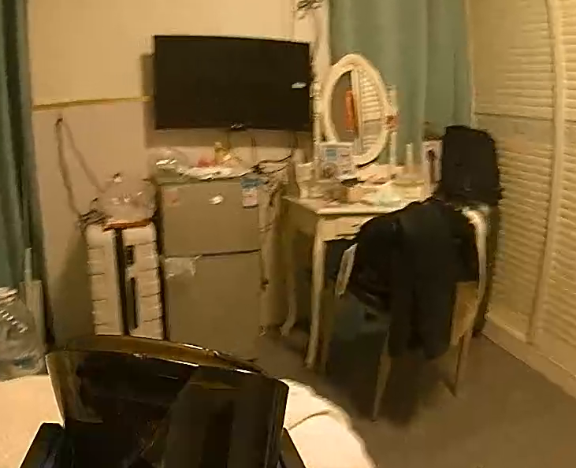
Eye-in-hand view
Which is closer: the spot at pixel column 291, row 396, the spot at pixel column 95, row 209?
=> the spot at pixel column 291, row 396
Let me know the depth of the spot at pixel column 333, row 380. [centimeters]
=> approx. 198 cm
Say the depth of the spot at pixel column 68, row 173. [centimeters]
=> approx. 202 cm
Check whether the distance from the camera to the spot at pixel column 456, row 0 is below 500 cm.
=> yes
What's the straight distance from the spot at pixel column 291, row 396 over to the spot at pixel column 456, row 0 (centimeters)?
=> approx. 254 cm
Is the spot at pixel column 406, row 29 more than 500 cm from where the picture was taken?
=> no
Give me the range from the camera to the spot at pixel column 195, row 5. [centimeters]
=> approx. 206 cm
